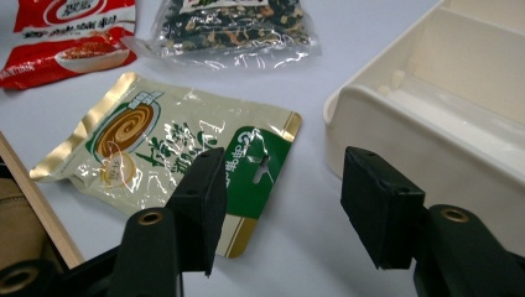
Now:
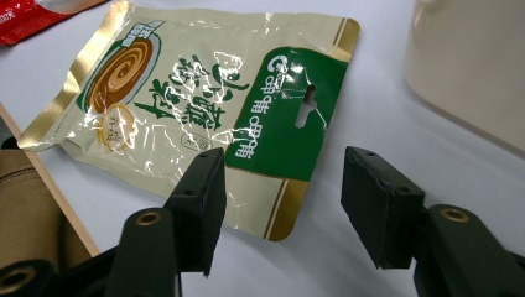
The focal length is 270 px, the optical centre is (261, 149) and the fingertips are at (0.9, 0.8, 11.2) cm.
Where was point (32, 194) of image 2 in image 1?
[22, 220]
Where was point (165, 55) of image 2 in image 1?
[162, 119]
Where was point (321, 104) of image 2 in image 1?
[271, 168]
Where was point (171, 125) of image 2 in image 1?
[162, 173]
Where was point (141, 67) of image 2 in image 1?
[143, 126]
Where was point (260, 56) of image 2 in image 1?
[233, 129]
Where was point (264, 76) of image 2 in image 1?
[234, 144]
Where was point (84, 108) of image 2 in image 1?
[93, 152]
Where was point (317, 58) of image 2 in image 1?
[272, 137]
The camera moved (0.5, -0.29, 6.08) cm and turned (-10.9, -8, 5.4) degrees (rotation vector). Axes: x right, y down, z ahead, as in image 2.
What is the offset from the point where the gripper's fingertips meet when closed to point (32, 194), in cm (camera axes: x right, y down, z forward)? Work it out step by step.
Match in image 1: (22, 220)
Lens distortion: small
Corrected for the turn = (22, 220) rotated by (10.9, 8, -5.4) degrees = (93, 180)
Parallax in x = 93 - 32 = 61 px
Pixels from centre = 93 - 261 = -168 px
Depth = (focal length * move right - pixels from centre * move ahead) / parallax = (270 * 0.5 - (-168) * 6.08) / 61 = (135 - (-1021.44)) / 61 = 1156.44 / 61 = 19.0 cm
Right of the camera ≈ -16.3 cm
Down from the camera ≈ 3.2 cm
From the fingertips = (right, down, depth) - fingertips = (-16.3, 3.2, 19.0) - (0.9, 0.8, 11.2) = (-17.2, 2.4, 7.8) cm
Between the fingers? no
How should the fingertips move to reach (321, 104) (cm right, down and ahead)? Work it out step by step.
Match in image 1: (271, 168)
Lens distortion: small
Corrected for the turn = (271, 168) rotated by (10.9, 8, -5.4) degrees = (309, 113)
Parallax in x = 309 - 321 = -12 px
Pixels from centre = 309 - 261 = 48 px
Depth = (focal length * move right - pixels from centre * move ahead) / parallax = (270 * 0.5 - 48 * 6.08) / (-12) = (135 - 291.84) / (-12) = -156.84 / (-12) = 13.1 cm
Right of the camera = (x - centre x) * depth / focal length = (321 - 261) * 13.1 / 270 = 2.9 cm
Down from the camera = (y - centre y) * depth / focal length = (104 - 149) * 13.1 / 270 = -2.2 cm
From the fingertips = (right, down, depth) - fingertips = (2.9, -2.2, 13.1) - (0.9, 0.8, 11.2) = (2.0, -3.0, 1.9) cm
Between the fingers? no
